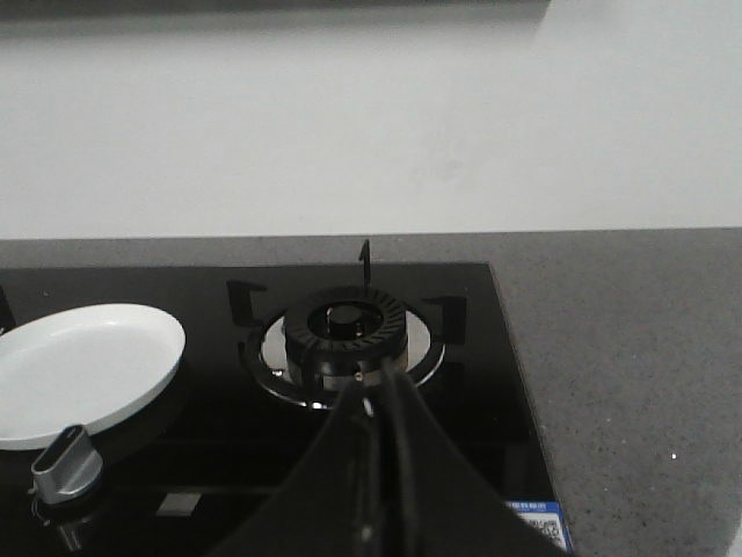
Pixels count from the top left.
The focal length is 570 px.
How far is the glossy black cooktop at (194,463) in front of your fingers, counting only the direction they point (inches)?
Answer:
Estimated 9.0 inches.
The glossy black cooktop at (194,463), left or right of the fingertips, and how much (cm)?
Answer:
Estimate: 12.6 centimetres to the left.
